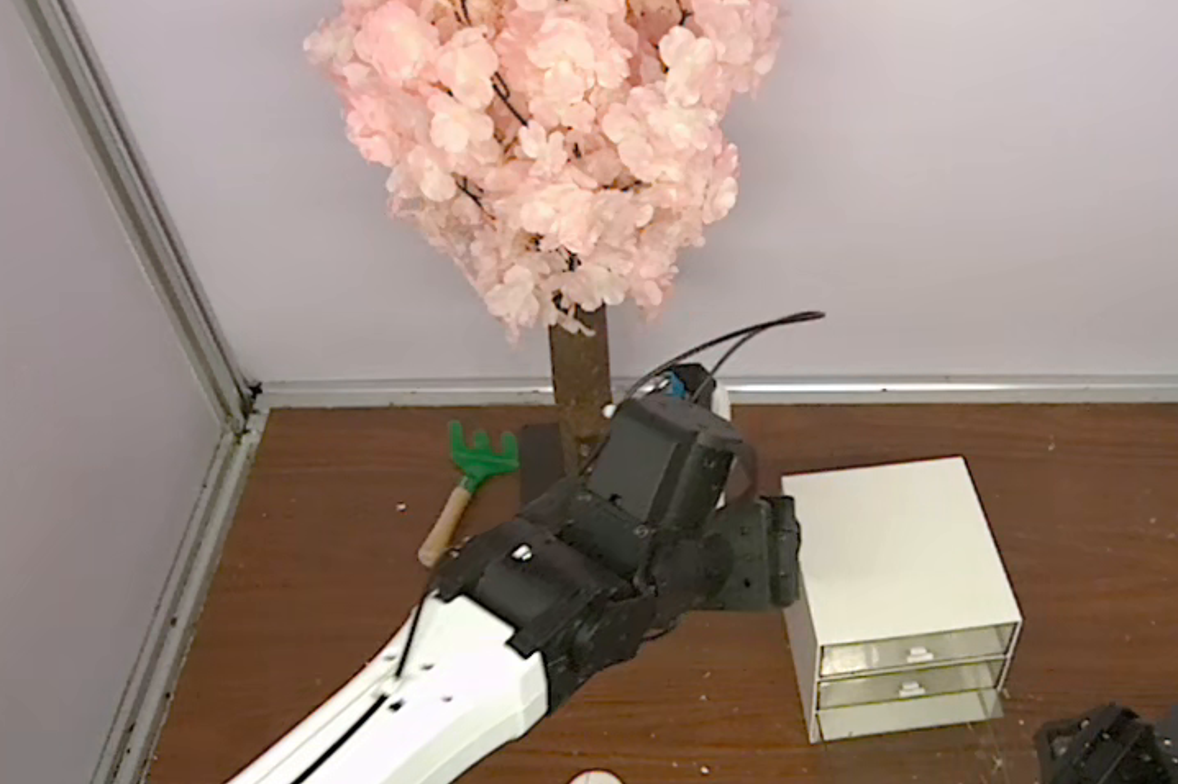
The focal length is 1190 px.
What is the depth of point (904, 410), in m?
1.254
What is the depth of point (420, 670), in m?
0.512
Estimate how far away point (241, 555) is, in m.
1.119
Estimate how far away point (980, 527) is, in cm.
93.8
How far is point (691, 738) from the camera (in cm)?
98.7
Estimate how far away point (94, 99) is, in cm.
98.2
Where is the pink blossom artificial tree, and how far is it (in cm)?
(547, 13), 66.6 cm
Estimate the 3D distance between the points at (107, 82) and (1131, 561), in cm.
99.2
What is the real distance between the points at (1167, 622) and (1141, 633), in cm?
2.9
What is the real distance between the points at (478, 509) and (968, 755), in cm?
51.4
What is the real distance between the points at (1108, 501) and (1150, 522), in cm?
4.6
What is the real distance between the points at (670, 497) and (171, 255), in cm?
74.7
